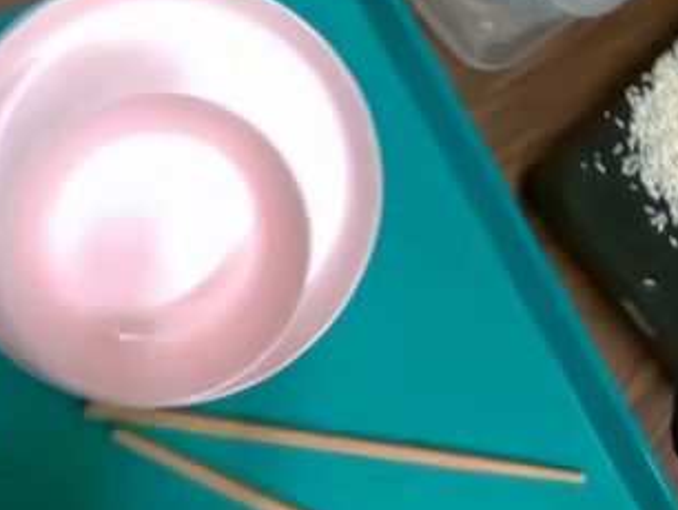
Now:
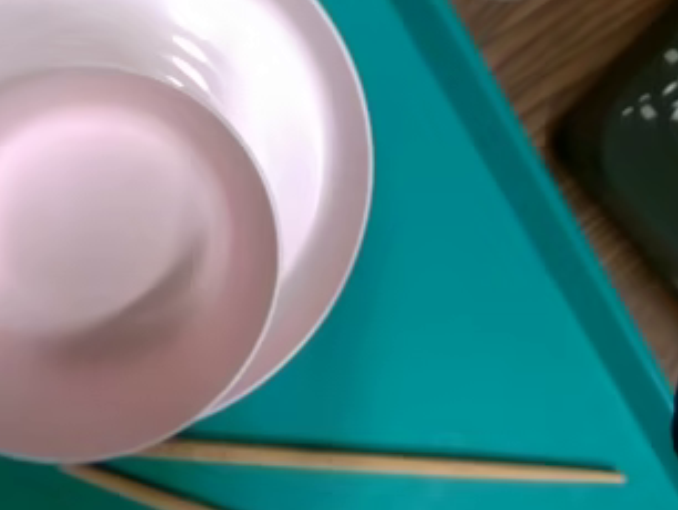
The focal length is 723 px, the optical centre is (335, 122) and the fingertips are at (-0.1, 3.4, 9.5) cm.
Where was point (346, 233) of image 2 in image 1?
[359, 247]
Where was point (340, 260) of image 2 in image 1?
[351, 271]
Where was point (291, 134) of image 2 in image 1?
[319, 166]
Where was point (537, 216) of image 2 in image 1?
[511, 247]
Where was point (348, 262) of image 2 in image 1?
[357, 274]
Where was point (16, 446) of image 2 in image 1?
[91, 398]
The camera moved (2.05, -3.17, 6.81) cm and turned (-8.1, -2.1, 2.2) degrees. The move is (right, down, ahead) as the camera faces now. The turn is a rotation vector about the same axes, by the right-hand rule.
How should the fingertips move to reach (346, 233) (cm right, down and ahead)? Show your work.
Match in image 1: (359, 247)
Lens distortion: small
With the camera's turn undone = (359, 247) rotated by (8.1, 2.1, -2.2) degrees = (388, 142)
Parallax in y = 142 - 233 = -91 px
Pixels from centre = 142 - 122 = 20 px
Depth = (focal length · move down - pixels from centre · move ahead) / parallax = (723 · (-3.17) - 20 · 6.81) / (-91) = (-2291.91 - 136.2) / (-91) = -2428.11 / (-91) = 26.7 cm
Right of the camera = (x - centre x) · depth / focal length = (346 - 335) · 26.7 / 723 = 0.4 cm
Down from the camera = (y - centre y) · depth / focal length = (233 - 122) · 26.7 / 723 = 4.1 cm
From the fingertips = (right, down, depth) - fingertips = (0.4, 4.1, 26.7) - (-0.1, 3.4, 9.5) = (0.5, 0.7, 17.2) cm
Between the fingers? no
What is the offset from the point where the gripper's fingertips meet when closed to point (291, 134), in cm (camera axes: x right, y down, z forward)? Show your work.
Match in image 1: (319, 166)
Lens distortion: small
With the camera's turn undone = (319, 166) rotated by (8.1, 2.1, -2.2) degrees = (345, 64)
Parallax in y = 64 - 134 = -70 px
Pixels from centre = 64 - 122 = -58 px
Depth = (focal length · move down - pixels from centre · move ahead) / parallax = (723 · (-3.17) - (-58) · 6.81) / (-70) = (-2291.91 - (-394.98)) / (-70) = -1896.93 / (-70) = 27.1 cm
Right of the camera = (x - centre x) · depth / focal length = (291 - 335) · 27.1 / 723 = -1.6 cm
Down from the camera = (y - centre y) · depth / focal length = (134 - 122) · 27.1 / 723 = 0.4 cm
From the fingertips = (right, down, depth) - fingertips = (-1.6, 0.4, 27.1) - (-0.1, 3.4, 9.5) = (-1.5, -3.0, 17.6) cm
Between the fingers? no
